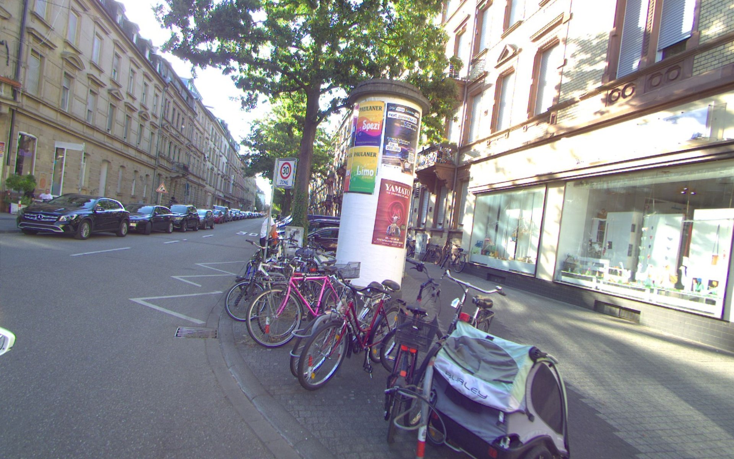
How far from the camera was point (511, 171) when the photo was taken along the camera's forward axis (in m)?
13.0

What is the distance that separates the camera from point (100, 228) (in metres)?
13.9

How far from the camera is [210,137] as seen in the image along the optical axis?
60797 millimetres

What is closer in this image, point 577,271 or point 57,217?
point 577,271

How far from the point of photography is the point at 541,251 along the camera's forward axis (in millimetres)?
11064

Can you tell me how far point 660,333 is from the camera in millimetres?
7308

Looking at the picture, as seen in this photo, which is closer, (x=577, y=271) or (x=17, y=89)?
(x=577, y=271)

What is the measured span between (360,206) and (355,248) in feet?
2.52

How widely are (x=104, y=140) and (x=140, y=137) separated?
22.7ft

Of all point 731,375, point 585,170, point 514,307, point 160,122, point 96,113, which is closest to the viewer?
point 731,375

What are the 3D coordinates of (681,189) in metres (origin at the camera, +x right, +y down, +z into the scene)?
(7.44, -1.15, 8.97)

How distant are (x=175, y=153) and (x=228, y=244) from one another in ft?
97.8

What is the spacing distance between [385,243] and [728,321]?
5941 mm

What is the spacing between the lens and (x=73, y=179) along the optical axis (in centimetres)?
2279

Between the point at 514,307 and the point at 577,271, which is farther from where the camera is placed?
the point at 577,271

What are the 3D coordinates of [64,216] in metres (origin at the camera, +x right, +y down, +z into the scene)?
(-9.94, -0.73, 12.33)

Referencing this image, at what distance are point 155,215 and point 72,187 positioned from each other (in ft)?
28.3

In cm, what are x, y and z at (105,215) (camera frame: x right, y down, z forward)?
(-970, -85, 1389)

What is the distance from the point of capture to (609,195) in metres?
10.7

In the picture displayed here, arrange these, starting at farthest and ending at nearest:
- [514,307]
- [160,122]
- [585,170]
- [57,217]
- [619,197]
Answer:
[160,122], [57,217], [619,197], [585,170], [514,307]

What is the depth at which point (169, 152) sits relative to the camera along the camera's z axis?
4115cm

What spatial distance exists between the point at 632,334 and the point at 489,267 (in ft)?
21.7

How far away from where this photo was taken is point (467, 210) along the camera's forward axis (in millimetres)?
15716
